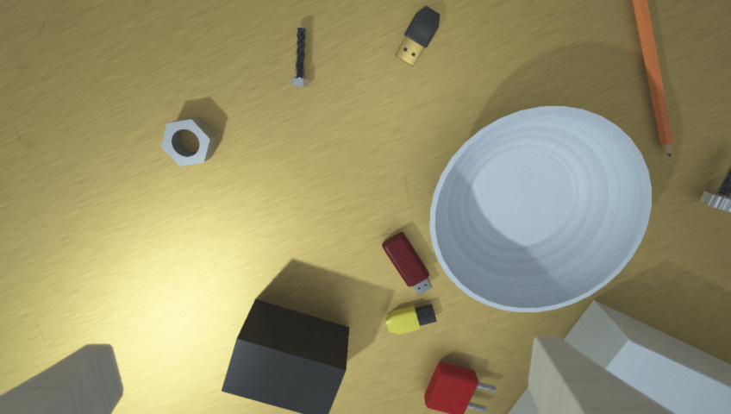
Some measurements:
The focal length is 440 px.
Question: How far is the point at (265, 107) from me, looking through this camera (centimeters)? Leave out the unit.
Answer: 26.3

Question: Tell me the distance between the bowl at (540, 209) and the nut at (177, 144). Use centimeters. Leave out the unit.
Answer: 22.7

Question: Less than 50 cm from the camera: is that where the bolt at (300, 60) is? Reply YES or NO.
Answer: YES

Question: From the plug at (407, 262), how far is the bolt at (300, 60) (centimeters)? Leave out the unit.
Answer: 13.9

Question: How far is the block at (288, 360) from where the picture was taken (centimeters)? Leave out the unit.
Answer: 26.8

